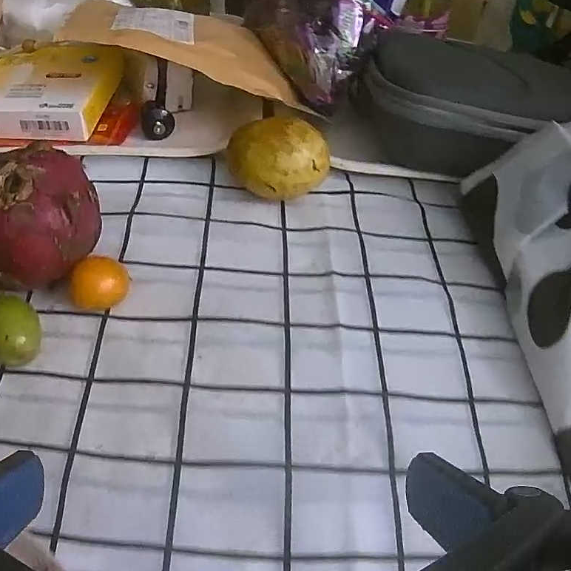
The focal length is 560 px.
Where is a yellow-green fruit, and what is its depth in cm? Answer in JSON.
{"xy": [278, 157], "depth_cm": 31.8}
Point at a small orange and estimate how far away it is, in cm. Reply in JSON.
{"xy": [100, 281], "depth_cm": 27.2}
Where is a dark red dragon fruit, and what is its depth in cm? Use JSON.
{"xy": [28, 225], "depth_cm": 24.8}
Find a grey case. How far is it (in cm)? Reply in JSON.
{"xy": [470, 92], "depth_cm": 30.9}
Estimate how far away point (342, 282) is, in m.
0.303
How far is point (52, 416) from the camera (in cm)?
24.4
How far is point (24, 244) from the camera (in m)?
0.251
